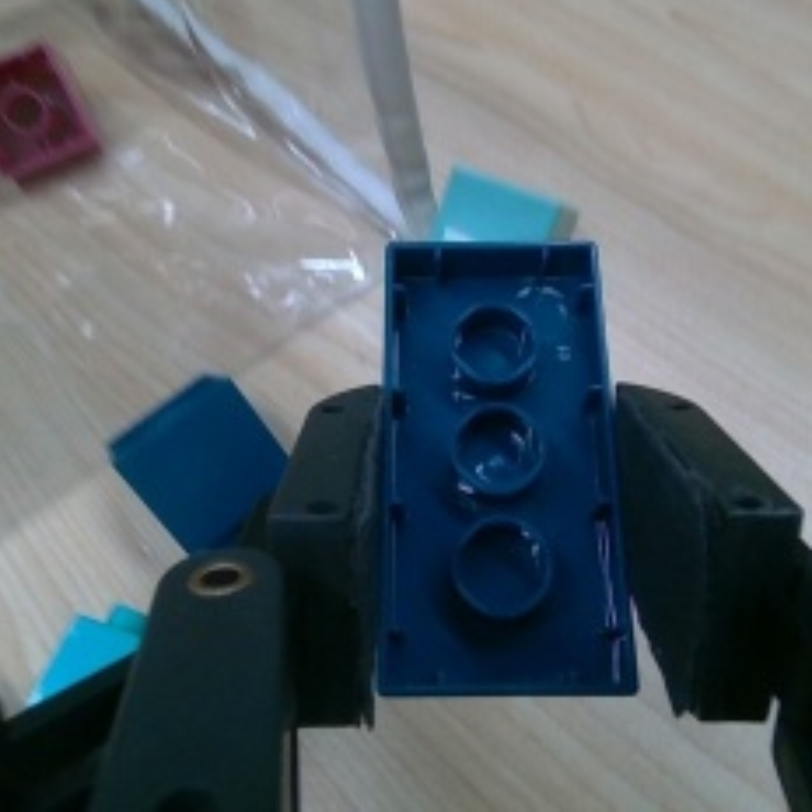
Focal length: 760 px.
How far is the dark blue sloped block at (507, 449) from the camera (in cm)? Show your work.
Actual size ≈ 5.0 cm
Opposite edges: (507, 246), (507, 694)
Size in the image = 694 − 246 = 448 px
Depth = focal length × actual size ÷ size in the image = 760 × 5.0 ÷ 448 = 8.5 cm
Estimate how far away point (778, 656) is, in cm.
7.1
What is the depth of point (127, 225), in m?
0.236
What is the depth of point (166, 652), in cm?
5.7
